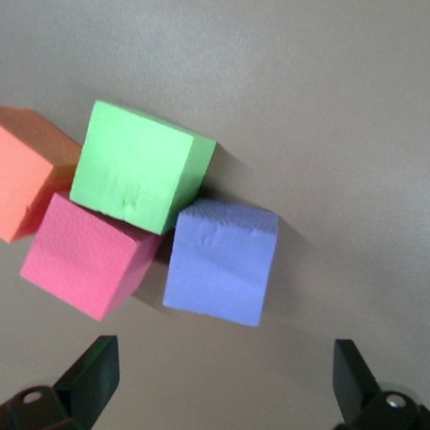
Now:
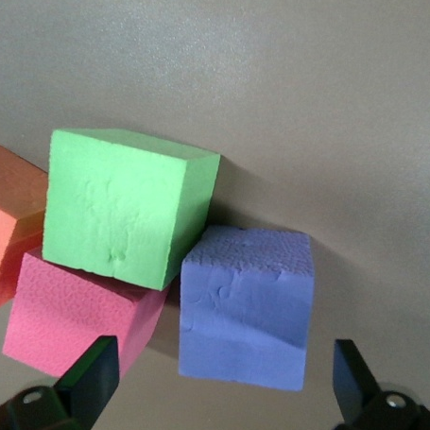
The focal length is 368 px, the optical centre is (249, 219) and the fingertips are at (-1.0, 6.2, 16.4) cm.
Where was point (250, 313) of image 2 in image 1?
[226, 259]
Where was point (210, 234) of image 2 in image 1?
[200, 202]
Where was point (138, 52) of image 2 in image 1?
[162, 53]
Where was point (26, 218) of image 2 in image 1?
[59, 167]
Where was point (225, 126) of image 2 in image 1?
[222, 120]
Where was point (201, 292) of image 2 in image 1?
[191, 238]
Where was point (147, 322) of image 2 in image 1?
[140, 269]
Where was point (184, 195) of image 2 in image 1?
[188, 163]
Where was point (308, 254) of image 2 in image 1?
[275, 224]
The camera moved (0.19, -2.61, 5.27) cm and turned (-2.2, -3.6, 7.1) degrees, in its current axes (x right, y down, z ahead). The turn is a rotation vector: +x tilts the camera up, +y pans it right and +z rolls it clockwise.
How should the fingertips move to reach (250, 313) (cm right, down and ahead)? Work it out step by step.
Same point in image 1: (226, 259)
Lens distortion: small
With the camera's turn undone = (226, 259) rotated by (2.2, 3.6, -7.1) degrees = (253, 246)
Shift in y = 246 - 313 = -67 px
Pixels from centre = 246 - 219 = 27 px
Depth = (focal length · move down - pixels from centre · move ahead) / shift = (368 · (-2.61) - 27 · 5.27) / (-67) = (-960.48 - 142.29) / (-67) = -1102.77 / (-67) = 16.5 cm
Right of the camera = (x - centre x) · depth / focal length = (250 - 249) · 16.5 / 368 = 0.0 cm
Down from the camera = (y - centre y) · depth / focal length = (313 - 219) · 16.5 / 368 = 4.2 cm
From the fingertips = (right, down, depth) - fingertips = (0.0, 4.2, 16.5) - (-1.0, 6.2, 16.4) = (1.0, -2.0, 0.1) cm
Is that point where the fingertips would close? no
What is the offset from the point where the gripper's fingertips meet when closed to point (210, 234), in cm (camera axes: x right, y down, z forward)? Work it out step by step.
Same point in image 1: (200, 202)
Lens distortion: small
With the camera's turn undone = (200, 202) rotated by (2.2, 3.6, -7.1) degrees = (221, 193)
Shift in y = 193 - 234 = -41 px
Pixels from centre = 193 - 219 = -26 px
Depth = (focal length · move down - pixels from centre · move ahead) / shift = (368 · (-2.61) - (-26) · 5.27) / (-41) = (-960.48 - (-137.02)) / (-41) = -823.46 / (-41) = 20.1 cm
Right of the camera = (x - centre x) · depth / focal length = (210 - 249) · 20.1 / 368 = -2.1 cm
Down from the camera = (y - centre y) · depth / focal length = (234 - 219) · 20.1 / 368 = 0.8 cm
From the fingertips = (right, down, depth) - fingertips = (-2.1, 0.8, 20.1) - (-1.0, 6.2, 16.4) = (-1.1, -5.4, 3.7) cm
Is that point where the fingertips would close? no
